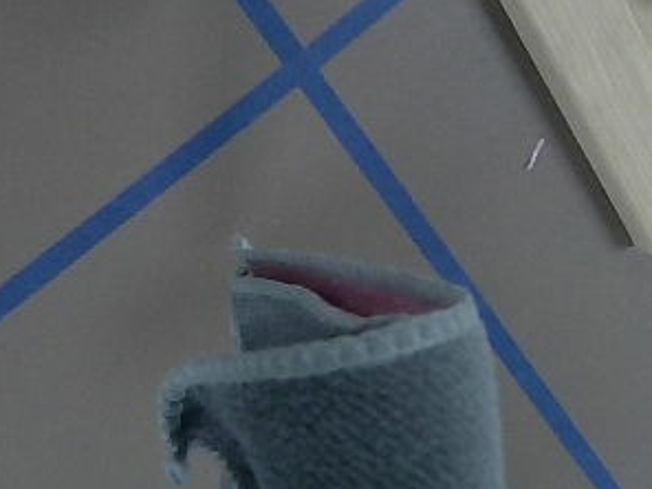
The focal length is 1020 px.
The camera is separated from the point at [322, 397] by 14.4cm.
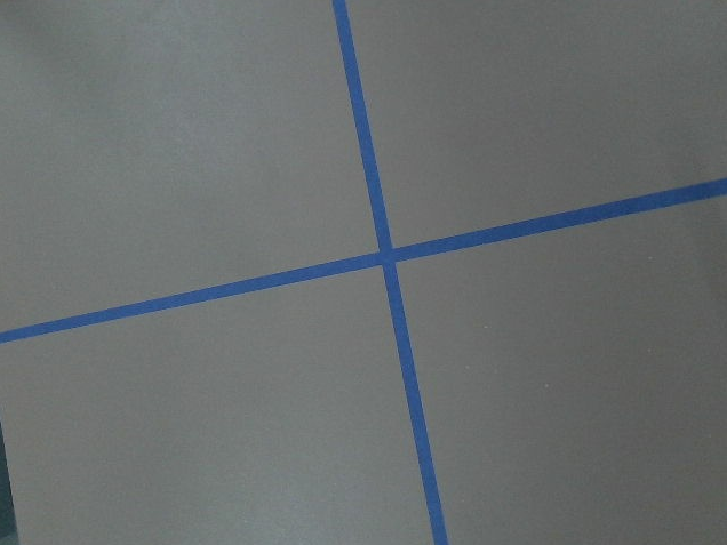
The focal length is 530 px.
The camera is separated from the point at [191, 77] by 42.4cm.
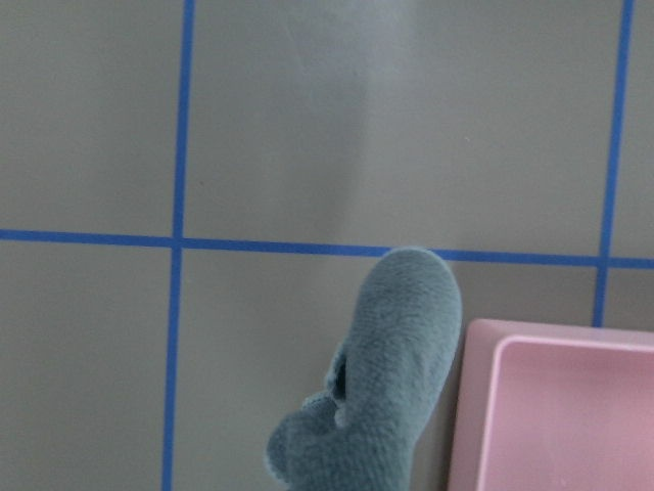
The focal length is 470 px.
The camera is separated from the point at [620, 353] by 44.7cm.
